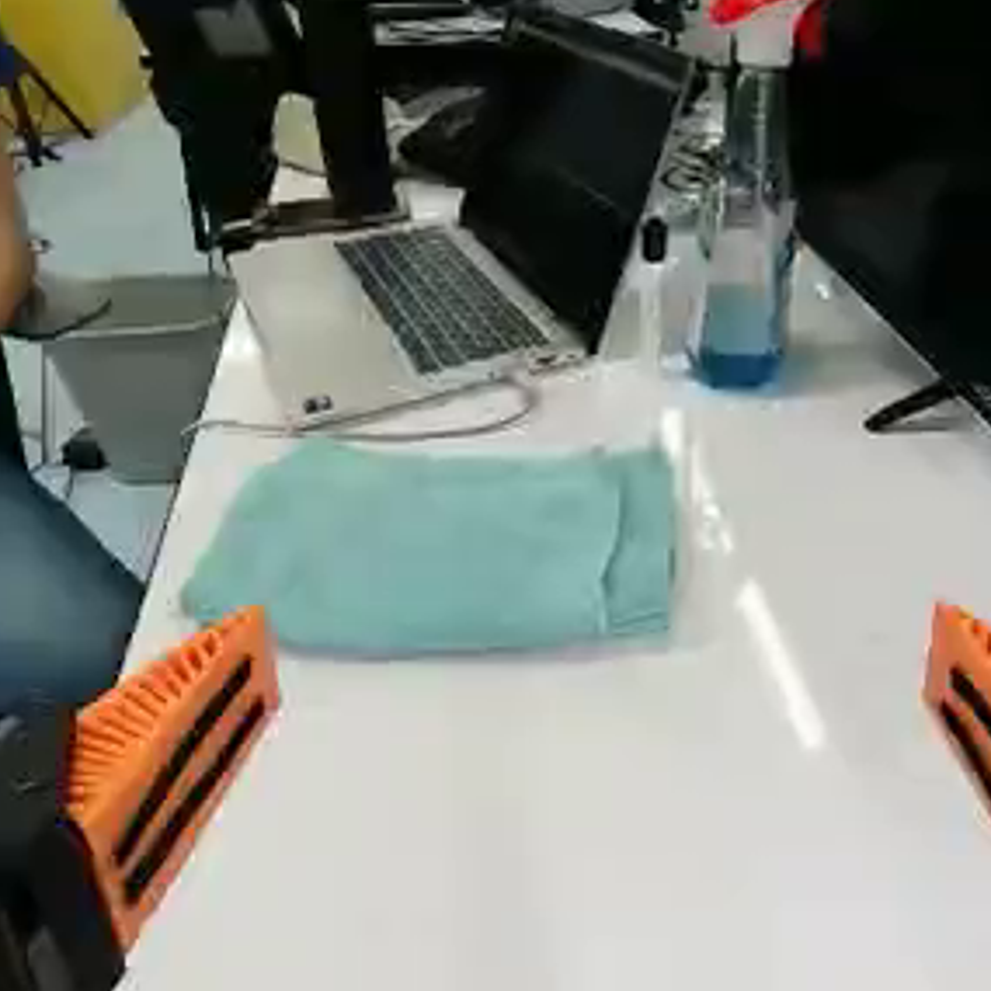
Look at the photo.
**Question:** With the photo rotated by one half turn, is the monitor to the right or left of the laptop?
A. right
B. left
**Answer:** B

**Question:** Suppose something hits the laptop on the side next to the monitor. Does the laptop move left or right in the image?
A. right
B. left
**Answer:** B

**Question:** Imagine walking toward the camera from a point far beyond both objects along its line of sight. Which would you reach second, the monitor or the laptop?
A. the monitor
B. the laptop
**Answer:** A

**Question:** Consider two claims. First: the laptop is farther from the lens than the monitor. Second: the monitor is farther from the lens than the laptop. Which one is correct, the second claim or the first claim?
A. the second claim
B. the first claim
**Answer:** B

**Question:** After a quarter turn clockwise of the image, which of the monitor or the laptop lies closer to the left edge?
A. the laptop
B. the monitor
**Answer:** A

**Question:** A caption banner slides in from one edge of the photo. From which edge, bottom or top, must it come to cover the laptop before the monitor?
A. bottom
B. top
**Answer:** A

